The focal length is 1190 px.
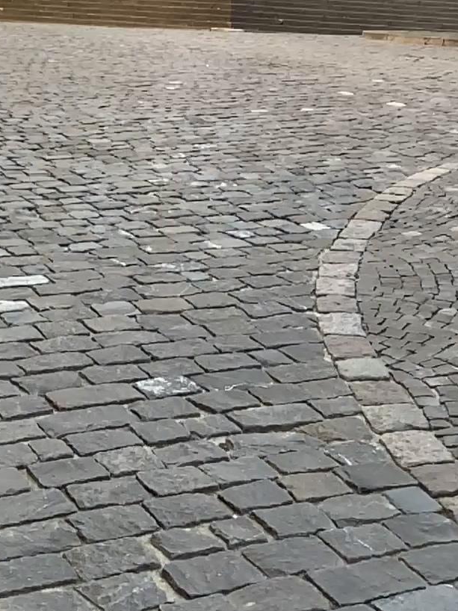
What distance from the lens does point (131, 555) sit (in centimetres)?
271

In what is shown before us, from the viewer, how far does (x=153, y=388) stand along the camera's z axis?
368 cm

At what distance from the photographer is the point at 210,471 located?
316 centimetres

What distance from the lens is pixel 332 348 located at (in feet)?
13.6

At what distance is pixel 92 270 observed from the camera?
4.78 m

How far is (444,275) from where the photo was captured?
4955mm

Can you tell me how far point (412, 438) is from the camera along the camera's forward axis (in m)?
3.47
